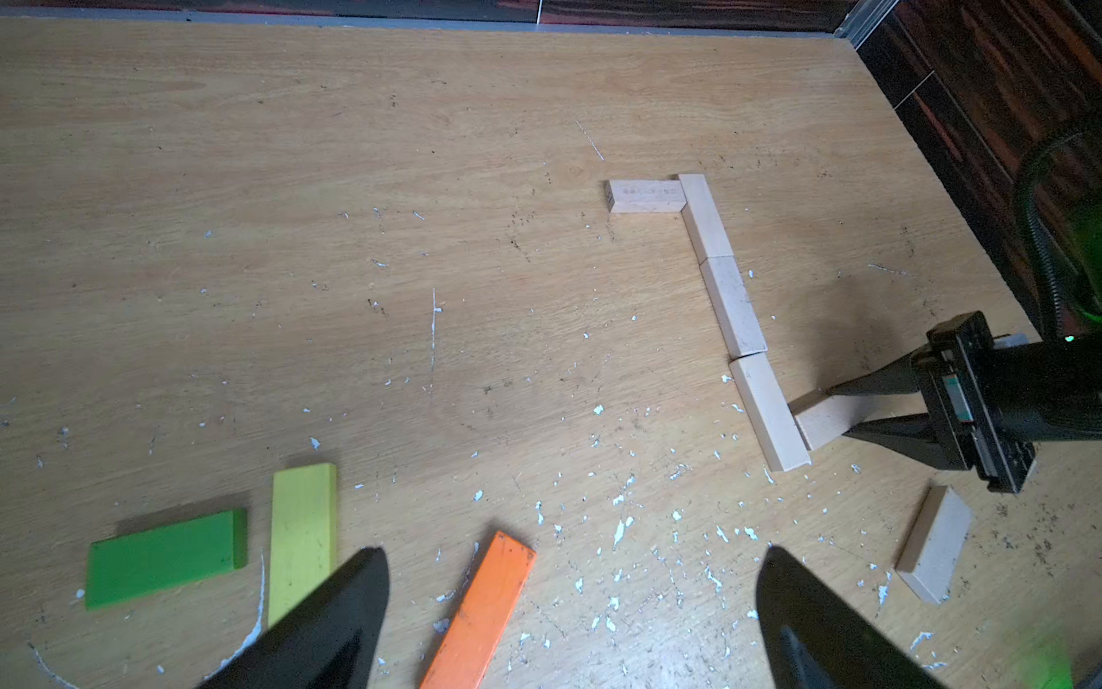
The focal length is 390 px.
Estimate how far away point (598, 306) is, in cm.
32.6
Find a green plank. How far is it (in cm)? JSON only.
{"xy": [170, 556], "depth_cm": 20.1}
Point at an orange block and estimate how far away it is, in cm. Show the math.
Location: (476, 630)
Edge pixels: (459, 609), (503, 631)
Size in pixels = √((503 − 459)² + (631 − 609)²) = 49 px
Actual size ≈ 2.8 cm
Depth = focal length × actual size ÷ size in pixels = 390 × 2.8 ÷ 49 = 22.3 cm
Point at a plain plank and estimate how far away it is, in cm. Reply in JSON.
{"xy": [752, 371], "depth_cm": 32.6}
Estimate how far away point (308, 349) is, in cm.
26.1
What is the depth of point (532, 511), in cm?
26.1
